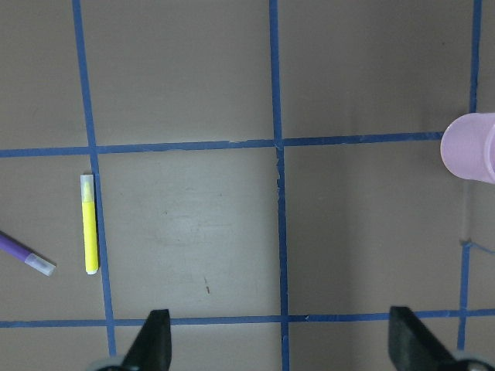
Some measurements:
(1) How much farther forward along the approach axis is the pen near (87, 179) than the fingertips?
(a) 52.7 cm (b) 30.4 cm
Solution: (b) 30.4 cm
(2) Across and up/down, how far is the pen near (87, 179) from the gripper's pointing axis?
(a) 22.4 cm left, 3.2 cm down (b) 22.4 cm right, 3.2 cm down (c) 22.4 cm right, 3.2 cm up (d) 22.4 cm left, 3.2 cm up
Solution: (d) 22.4 cm left, 3.2 cm up
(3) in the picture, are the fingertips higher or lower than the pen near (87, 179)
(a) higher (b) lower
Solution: (b) lower
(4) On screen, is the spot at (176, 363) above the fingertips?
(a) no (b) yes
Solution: (a) no
